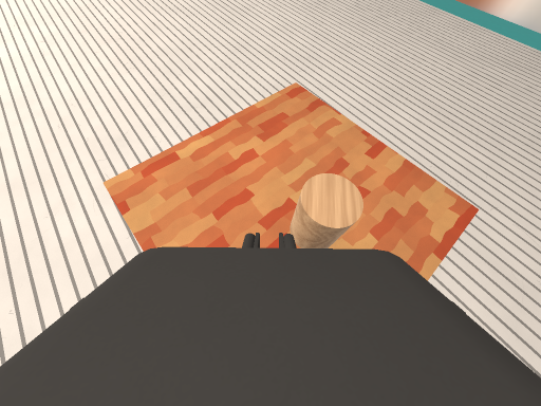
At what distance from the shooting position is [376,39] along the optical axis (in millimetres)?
412

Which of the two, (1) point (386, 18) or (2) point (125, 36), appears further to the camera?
(1) point (386, 18)

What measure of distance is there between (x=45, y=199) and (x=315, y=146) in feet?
1.031

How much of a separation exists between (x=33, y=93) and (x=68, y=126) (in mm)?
102

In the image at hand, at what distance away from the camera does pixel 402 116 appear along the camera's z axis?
0.305 m

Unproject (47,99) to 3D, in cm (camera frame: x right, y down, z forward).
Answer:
(-32.2, -14.8, 29.4)

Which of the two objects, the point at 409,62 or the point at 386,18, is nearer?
the point at 409,62

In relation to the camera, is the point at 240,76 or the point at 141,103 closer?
the point at 141,103

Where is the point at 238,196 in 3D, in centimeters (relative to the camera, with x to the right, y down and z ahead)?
(-3.6, -0.8, 23.0)

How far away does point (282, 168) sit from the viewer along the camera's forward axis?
0.250m

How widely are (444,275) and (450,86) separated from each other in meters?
0.336

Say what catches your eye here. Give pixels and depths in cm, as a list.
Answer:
- cylinder (325, 210): 14.9 cm

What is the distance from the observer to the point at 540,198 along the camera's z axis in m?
0.245

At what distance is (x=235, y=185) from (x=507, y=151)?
372mm

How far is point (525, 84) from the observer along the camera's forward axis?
357 mm

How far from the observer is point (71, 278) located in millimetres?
185

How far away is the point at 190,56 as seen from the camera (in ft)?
1.178

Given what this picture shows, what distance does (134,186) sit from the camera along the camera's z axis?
0.231m
